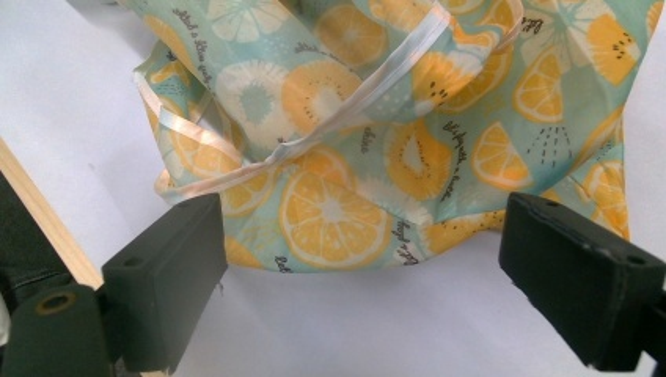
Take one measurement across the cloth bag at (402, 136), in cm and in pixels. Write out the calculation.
Physical size ≈ 24.7 cm
Opposite edges: (154, 136), (621, 136)
Size in the image = 621 - 154 = 467 px
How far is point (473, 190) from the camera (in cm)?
15.5
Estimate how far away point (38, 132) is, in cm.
24.3
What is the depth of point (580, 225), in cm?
7.7
